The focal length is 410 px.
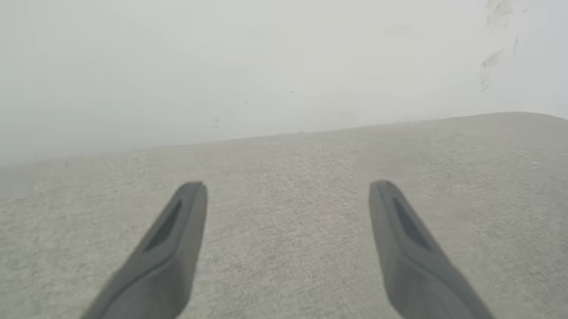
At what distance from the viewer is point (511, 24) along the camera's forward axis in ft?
2.184

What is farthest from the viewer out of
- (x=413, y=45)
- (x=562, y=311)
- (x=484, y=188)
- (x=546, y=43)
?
(x=546, y=43)

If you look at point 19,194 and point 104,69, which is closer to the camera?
point 19,194

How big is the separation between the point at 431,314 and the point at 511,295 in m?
0.191

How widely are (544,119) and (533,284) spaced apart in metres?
0.315

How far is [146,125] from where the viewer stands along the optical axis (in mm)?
496

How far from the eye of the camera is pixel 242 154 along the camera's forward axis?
1.096 ft

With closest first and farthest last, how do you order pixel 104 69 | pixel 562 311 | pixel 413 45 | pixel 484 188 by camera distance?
pixel 562 311, pixel 484 188, pixel 104 69, pixel 413 45

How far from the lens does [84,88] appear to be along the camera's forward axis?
0.448 m

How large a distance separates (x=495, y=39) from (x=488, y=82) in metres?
0.079

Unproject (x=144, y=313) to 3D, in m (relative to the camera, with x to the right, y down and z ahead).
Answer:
(-0.024, 0.027, 0.073)

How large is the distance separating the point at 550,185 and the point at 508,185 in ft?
0.139

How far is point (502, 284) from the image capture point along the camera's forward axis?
0.748 ft

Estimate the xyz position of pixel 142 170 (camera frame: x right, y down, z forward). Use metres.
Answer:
(-0.102, 0.007, 0.303)

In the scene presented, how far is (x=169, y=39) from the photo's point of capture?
45.9cm

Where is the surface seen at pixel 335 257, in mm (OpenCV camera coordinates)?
(29, 55, 235)

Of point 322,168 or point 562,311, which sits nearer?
point 562,311

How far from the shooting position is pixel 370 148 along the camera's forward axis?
36.1 cm

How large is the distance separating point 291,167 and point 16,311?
19.4 cm

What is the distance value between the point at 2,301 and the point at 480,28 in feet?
2.251

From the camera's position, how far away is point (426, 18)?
588 millimetres

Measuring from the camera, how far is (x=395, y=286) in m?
0.080
